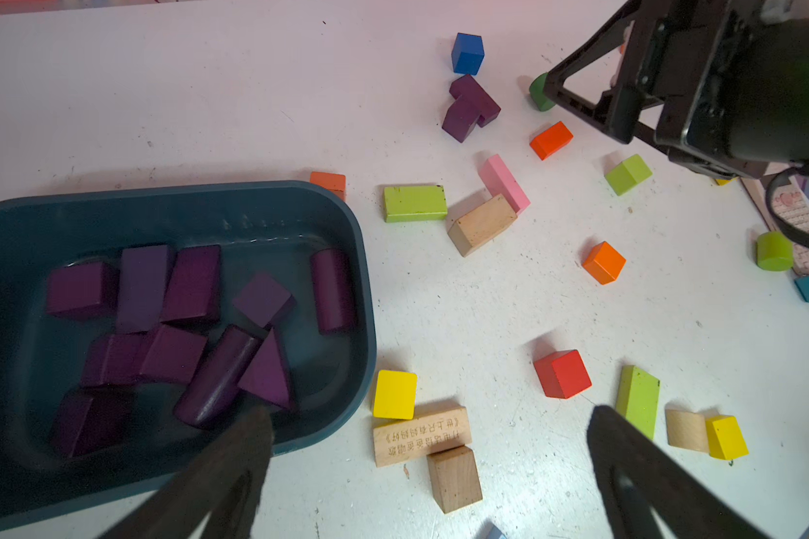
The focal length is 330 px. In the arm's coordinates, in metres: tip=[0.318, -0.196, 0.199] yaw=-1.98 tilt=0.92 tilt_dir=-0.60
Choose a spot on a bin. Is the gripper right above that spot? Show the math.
Bin: at (164, 195)
Spot straight below the gripper: (377, 409)
Offset right in the picture ≈ -0.150 m
Offset up in the picture ≈ 0.123 m
Picture right, in the arm's axes = (cos(yaw), sin(yaw)) = (cos(-1.98), sin(-1.98)) = (-0.398, -0.917)
Picture up, in the arm's axes = (-sin(yaw), cos(yaw)) = (0.917, -0.398)
Move = offset right × picture right + offset up × picture up = -0.150 × (-0.398, -0.917) + 0.123 × (0.917, -0.398) = (0.172, 0.089) m
Target = tip + move = (0.318, -0.196) + (0.172, 0.089) = (0.490, -0.107) m
Length of the move = √(0.172² + 0.089²) = 0.194 m
Lined up (within 0.02 m)? 0.194 ≥ 0.02, so no
